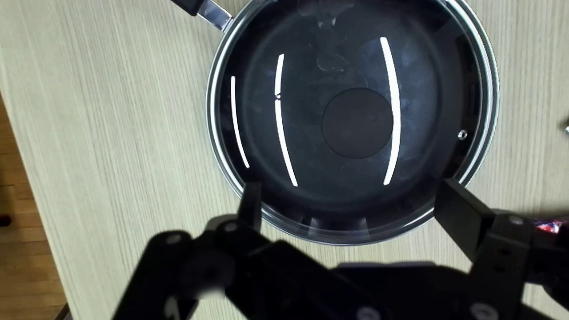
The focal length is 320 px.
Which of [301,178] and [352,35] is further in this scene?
[301,178]

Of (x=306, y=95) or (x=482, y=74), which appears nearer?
(x=482, y=74)

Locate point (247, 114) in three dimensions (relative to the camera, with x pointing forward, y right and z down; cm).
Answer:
(36.9, -4.5, -4.7)

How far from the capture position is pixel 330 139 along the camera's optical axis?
26.6 cm

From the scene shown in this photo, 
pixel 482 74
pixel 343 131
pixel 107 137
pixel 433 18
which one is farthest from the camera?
pixel 107 137

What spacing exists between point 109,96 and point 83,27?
0.079 m

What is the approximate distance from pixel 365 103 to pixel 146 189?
0.297 m

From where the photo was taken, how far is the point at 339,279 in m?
0.080

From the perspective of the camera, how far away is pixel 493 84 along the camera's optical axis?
306 mm

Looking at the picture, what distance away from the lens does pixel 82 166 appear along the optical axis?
406 mm

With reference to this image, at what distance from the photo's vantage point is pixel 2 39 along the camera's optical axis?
37.2 centimetres

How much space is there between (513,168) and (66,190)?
552 millimetres

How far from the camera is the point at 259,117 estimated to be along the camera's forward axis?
1.232ft

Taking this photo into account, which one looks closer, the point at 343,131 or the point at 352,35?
the point at 343,131

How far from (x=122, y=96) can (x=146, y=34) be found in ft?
0.256

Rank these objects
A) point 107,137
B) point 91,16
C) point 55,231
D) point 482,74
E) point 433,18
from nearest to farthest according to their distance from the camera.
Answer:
point 482,74, point 433,18, point 91,16, point 107,137, point 55,231

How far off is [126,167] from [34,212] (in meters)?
1.143

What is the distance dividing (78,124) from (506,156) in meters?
0.513

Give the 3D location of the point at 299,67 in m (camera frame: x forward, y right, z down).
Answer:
(0.363, 0.013, -0.100)

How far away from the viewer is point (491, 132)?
0.317m

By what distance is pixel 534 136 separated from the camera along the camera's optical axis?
0.374 meters

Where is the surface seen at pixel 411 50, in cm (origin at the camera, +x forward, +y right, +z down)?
(35.4, 13.5, -11.6)

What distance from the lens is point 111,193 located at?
41.4 cm
